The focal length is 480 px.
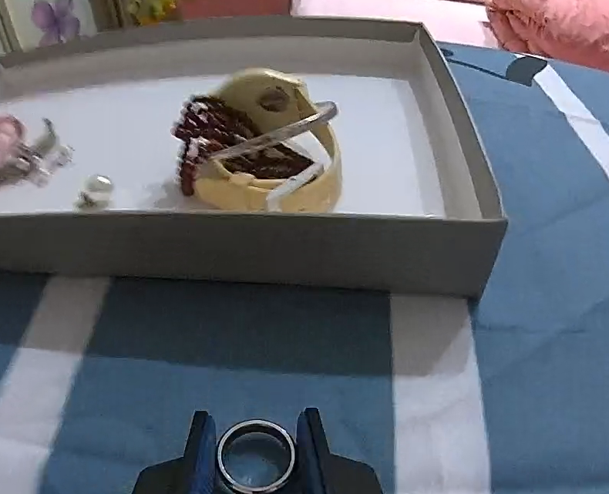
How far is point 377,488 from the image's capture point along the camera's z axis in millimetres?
83

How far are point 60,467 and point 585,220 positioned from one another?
0.227 meters

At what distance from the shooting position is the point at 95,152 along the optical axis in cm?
23.5

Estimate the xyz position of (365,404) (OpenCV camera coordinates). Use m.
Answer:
(0.018, 0.045, 0.131)

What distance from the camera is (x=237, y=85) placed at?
0.199 meters

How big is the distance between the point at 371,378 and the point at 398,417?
0.015 m

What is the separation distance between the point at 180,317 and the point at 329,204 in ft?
0.223

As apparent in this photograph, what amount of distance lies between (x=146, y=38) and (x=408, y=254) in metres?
0.254

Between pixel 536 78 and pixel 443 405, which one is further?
pixel 536 78

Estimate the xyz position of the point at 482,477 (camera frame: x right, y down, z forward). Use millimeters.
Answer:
(50, 61, 113)

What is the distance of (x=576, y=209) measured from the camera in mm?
196

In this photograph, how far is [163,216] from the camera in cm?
14.0

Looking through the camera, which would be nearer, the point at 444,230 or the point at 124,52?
the point at 444,230

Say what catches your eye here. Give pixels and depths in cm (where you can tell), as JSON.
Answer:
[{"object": "shallow grey cardboard tray", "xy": [165, 253], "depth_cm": 15.3}, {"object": "small silver metal ring", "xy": [256, 459]}]

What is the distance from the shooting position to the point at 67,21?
157.4cm

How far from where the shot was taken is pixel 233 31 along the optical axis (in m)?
0.294

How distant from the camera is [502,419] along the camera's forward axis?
12.5 centimetres

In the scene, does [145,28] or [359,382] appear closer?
[359,382]
